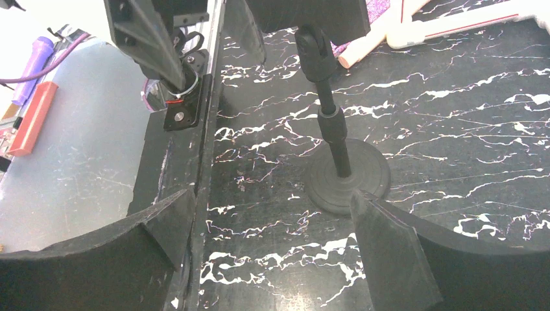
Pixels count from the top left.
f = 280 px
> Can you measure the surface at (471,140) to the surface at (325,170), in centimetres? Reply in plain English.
The distance from the surface at (471,140) to the surface at (325,170) is 18.1 centimetres.
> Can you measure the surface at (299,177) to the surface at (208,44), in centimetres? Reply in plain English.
The distance from the surface at (299,177) to the surface at (208,44) is 38.6 centimetres.
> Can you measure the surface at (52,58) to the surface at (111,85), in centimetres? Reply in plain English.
The distance from the surface at (52,58) to the surface at (111,85) is 34.3 centimetres.
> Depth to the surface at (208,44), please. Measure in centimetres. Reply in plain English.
From the lens, the surface at (208,44) is about 60.1 centimetres away.
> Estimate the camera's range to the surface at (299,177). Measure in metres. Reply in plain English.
The camera is separated from the surface at (299,177) by 0.392 metres.
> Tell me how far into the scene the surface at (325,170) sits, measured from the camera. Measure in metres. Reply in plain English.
From the lens, the surface at (325,170) is about 0.383 metres away.
